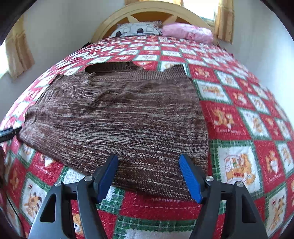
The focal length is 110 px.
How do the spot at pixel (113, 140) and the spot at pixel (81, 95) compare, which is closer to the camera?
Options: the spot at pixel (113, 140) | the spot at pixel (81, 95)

the spot at pixel (113, 140)

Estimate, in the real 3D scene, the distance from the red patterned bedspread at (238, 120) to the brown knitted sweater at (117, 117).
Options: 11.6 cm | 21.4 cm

21.4 cm

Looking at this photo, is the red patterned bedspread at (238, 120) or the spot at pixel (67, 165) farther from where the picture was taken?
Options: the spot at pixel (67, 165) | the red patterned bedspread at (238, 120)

the red patterned bedspread at (238, 120)

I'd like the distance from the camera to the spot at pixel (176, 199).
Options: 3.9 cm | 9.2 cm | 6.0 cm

9.2 cm

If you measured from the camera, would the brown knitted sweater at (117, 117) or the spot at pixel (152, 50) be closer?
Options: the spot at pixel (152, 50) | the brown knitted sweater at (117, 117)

the brown knitted sweater at (117, 117)

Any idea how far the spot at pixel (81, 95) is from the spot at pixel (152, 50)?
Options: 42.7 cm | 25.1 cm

42.7 cm

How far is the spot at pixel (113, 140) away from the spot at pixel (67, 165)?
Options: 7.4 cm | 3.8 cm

7.4 cm

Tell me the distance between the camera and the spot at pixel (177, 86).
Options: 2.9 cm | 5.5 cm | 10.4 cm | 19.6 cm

19.6 cm

